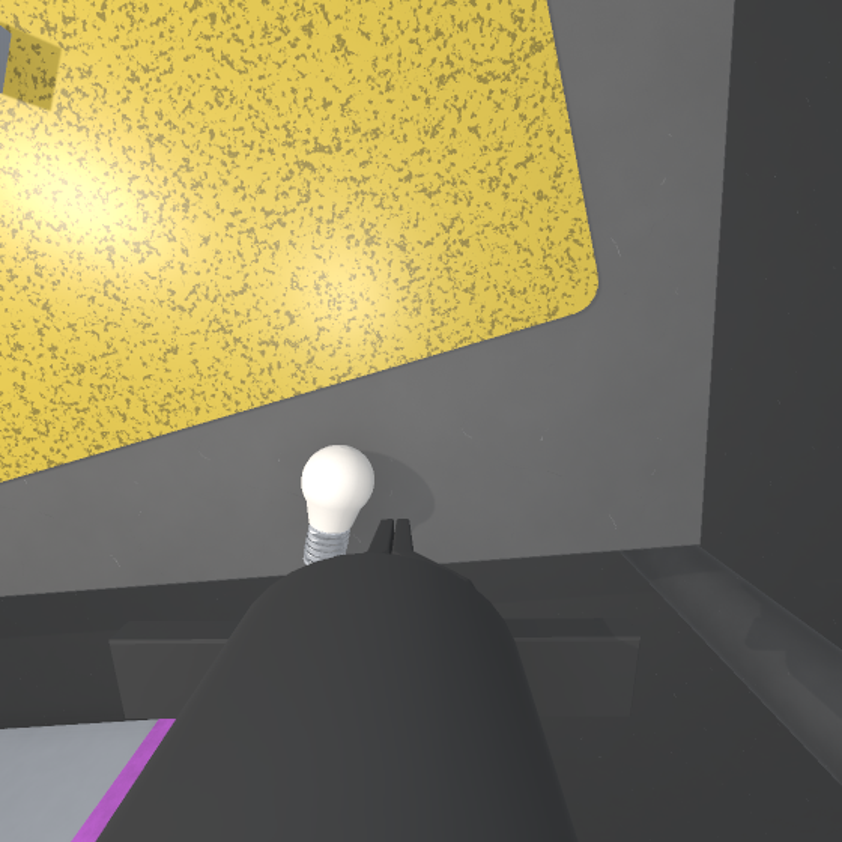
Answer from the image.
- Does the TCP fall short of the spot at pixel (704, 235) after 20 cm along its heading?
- No.
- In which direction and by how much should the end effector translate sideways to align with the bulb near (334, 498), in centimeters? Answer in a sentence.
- Measured sideways from the fingers, the position of the bulb near (334, 498) is 3.8 cm to the left.
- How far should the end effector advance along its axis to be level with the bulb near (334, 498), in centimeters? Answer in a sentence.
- Measured along the approach axis, the fingertips are short of the bulb near (334, 498) by 6.8 cm.
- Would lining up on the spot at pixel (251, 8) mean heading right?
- No.
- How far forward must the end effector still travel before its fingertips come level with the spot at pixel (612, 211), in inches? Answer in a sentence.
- The forward distance from the fingertips along the approach axis to the spot at pixel (612, 211) is 4.3 in.
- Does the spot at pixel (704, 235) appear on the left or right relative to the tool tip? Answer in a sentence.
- From the hand's current position, the spot at pixel (704, 235) is to the right.
